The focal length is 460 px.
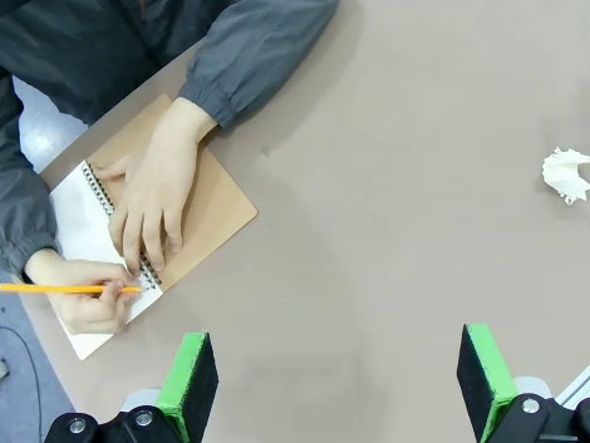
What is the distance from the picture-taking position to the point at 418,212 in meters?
0.46

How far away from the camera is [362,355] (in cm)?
43.8

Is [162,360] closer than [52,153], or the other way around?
[162,360]

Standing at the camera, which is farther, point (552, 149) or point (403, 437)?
point (552, 149)

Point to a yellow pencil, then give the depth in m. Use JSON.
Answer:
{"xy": [57, 289], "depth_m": 0.433}

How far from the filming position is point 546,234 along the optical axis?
0.43 meters

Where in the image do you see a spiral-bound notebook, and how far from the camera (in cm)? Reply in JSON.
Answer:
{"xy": [219, 213], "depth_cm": 49.5}

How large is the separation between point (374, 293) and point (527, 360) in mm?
176

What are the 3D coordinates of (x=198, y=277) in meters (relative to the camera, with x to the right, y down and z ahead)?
(-0.104, 0.062, 0.486)

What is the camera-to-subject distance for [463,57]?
1.585 ft

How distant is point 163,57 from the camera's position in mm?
634

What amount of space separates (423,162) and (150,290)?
331 millimetres

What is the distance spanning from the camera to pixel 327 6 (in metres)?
0.47

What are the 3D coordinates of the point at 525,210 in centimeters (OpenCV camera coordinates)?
(24.2, -1.0, 43.7)

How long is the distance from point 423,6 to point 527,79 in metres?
0.16

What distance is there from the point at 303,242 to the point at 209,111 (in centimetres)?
17.0

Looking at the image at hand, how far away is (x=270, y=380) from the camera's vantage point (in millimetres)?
449

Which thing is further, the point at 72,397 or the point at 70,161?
the point at 70,161

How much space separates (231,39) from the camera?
44.9 cm
